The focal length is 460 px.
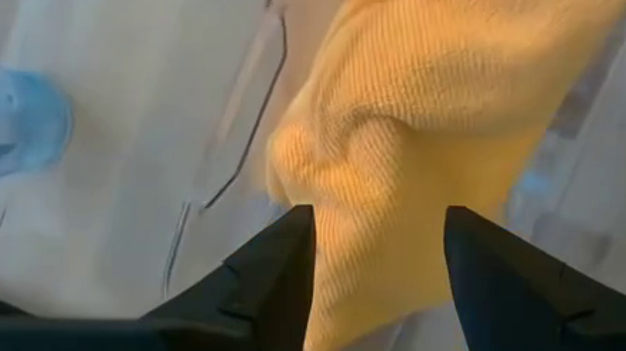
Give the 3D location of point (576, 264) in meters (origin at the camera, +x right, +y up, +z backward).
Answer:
(0.148, -0.050, -0.253)

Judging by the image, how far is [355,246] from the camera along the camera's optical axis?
17.8 cm

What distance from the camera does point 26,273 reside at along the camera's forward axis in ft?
0.97

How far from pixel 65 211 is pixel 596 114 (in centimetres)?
30.9

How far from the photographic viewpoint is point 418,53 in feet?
0.51

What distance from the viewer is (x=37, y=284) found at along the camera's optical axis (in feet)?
0.97

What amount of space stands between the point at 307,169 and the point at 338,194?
16mm

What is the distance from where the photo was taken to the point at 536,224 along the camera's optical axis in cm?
25.2

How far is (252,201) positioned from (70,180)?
4.30 inches

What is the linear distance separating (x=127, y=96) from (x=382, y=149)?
16.9 cm

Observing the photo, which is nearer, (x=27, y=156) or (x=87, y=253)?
(x=27, y=156)

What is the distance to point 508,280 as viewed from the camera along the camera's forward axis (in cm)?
7.3

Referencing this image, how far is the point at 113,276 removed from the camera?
0.29 meters

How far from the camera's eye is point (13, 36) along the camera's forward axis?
0.27 metres

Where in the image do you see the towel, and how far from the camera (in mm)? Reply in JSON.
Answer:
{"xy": [455, 103], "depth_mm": 157}

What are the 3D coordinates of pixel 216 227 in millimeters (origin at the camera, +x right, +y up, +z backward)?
(-56, -30, -276)

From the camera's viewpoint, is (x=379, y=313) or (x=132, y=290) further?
(x=132, y=290)

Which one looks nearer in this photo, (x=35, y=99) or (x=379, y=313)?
(x=379, y=313)
